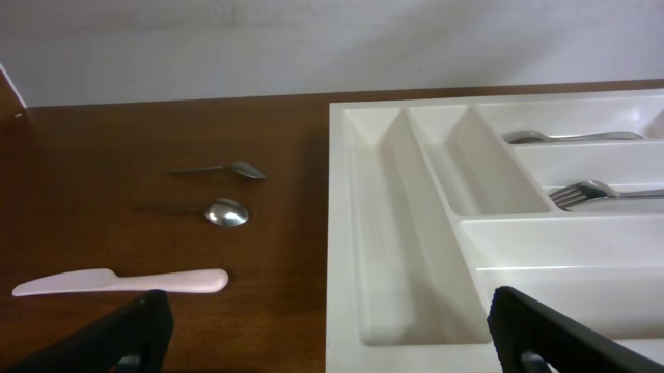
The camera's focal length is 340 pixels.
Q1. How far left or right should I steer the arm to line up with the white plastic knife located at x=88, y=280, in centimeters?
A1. 20.4 centimeters left

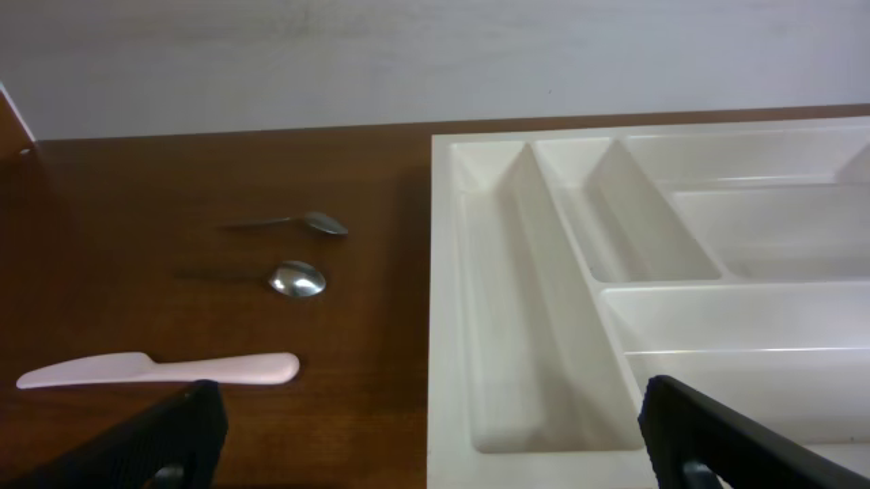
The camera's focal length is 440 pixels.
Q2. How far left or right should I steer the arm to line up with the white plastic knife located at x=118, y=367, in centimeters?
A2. 20.2 centimeters left

